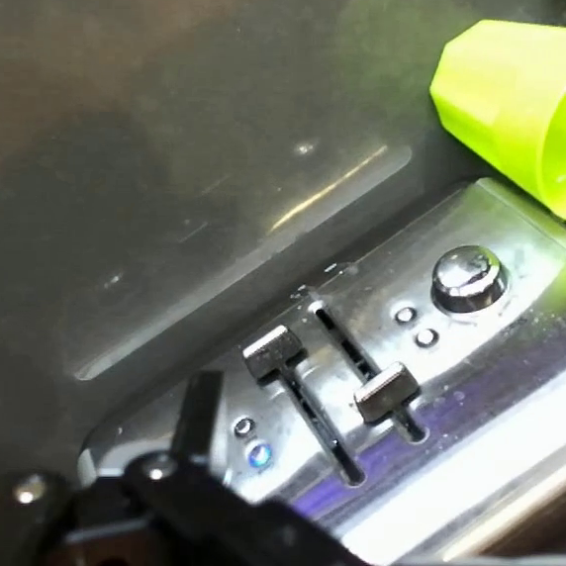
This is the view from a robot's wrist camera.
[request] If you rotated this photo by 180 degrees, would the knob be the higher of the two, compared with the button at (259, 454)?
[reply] No
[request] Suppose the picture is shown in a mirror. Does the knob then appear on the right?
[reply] No
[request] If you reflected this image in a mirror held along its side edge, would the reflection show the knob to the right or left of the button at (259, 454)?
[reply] Left
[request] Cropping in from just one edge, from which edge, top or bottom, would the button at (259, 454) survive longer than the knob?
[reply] Top
